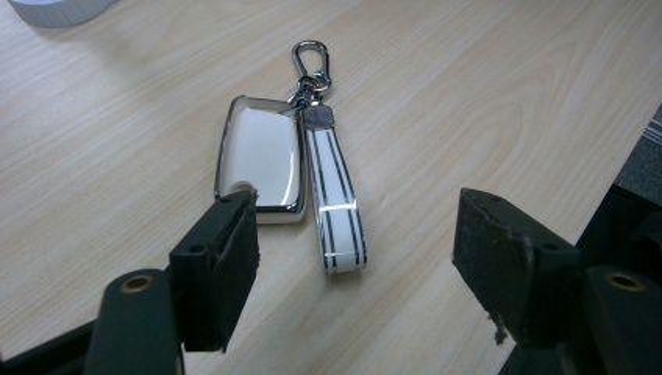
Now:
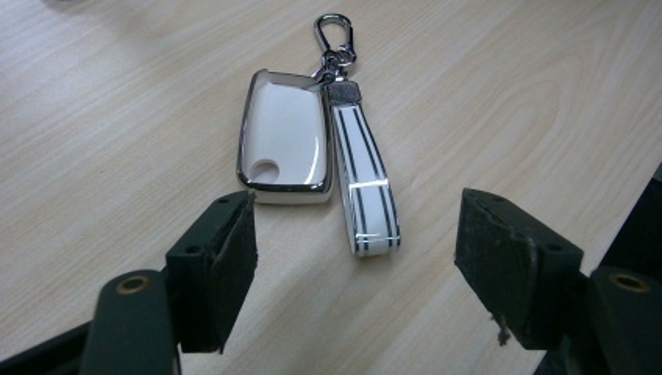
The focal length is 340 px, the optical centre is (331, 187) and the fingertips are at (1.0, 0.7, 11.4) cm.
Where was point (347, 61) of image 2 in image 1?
[323, 86]
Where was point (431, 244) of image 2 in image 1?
[399, 260]
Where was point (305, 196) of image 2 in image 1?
[280, 216]
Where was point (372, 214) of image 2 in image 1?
[340, 235]
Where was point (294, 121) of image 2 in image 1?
[269, 144]
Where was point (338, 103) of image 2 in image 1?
[311, 127]
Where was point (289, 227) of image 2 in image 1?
[265, 245]
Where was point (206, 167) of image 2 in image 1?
[186, 189]
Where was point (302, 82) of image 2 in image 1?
[278, 106]
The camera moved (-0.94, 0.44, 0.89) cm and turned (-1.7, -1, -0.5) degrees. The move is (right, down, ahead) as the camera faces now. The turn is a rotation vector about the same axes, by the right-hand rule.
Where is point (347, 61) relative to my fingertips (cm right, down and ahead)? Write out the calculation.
Match in image 1: (323, 86)
Lens distortion: small
Corrected for the turn = (323, 86) rotated by (1.7, 1, 0.5) degrees = (330, 75)
Disparity in x = 330 - 347 = -17 px
Pixels from centre = 330 - 331 = -1 px
Depth = (focal length * move right - pixels from centre * move ahead) / disparity = (340 * (-0.94) - (-1) * 0.89) / (-17) = (-319.6 - (-0.89)) / (-17) = -318.71 / (-17) = 18.7 cm
Right of the camera = (x - centre x) * depth / focal length = (347 - 331) * 18.7 / 340 = 0.9 cm
Down from the camera = (y - centre y) * depth / focal length = (61 - 187) * 18.7 / 340 = -6.9 cm
Offset = (right, down, depth) - fingertips = (0.9, -6.9, 18.7) - (1.0, 0.7, 11.4) = (-0.1, -7.6, 7.3) cm
Between the fingers? no
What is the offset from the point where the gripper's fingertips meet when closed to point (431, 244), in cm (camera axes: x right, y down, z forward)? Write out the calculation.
Match in image 1: (399, 260)
Lens distortion: small
Corrected for the turn = (399, 260) rotated by (1.7, 1, 0.5) degrees = (404, 250)
Disparity in x = 404 - 431 = -27 px
Pixels from centre = 404 - 331 = 73 px
Depth = (focal length * move right - pixels from centre * move ahead) / disparity = (340 * (-0.94) - 73 * 0.89) / (-27) = (-319.6 - 64.97) / (-27) = -384.57 / (-27) = 14.2 cm
Right of the camera = (x - centre x) * depth / focal length = (431 - 331) * 14.2 / 340 = 4.2 cm
Down from the camera = (y - centre y) * depth / focal length = (244 - 187) * 14.2 / 340 = 2.4 cm
Offset = (right, down, depth) - fingertips = (4.2, 2.4, 14.2) - (1.0, 0.7, 11.4) = (3.2, 1.7, 2.8) cm
Between the fingers? no
